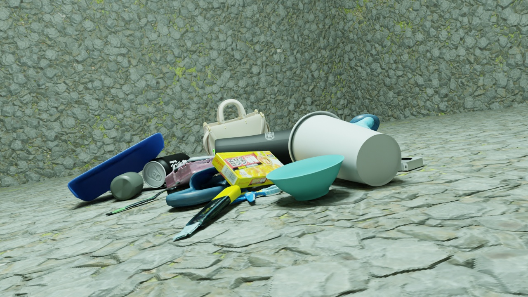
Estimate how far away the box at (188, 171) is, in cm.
87.9
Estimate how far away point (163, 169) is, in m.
0.999
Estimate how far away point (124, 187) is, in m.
0.886
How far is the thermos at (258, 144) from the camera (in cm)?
90.8
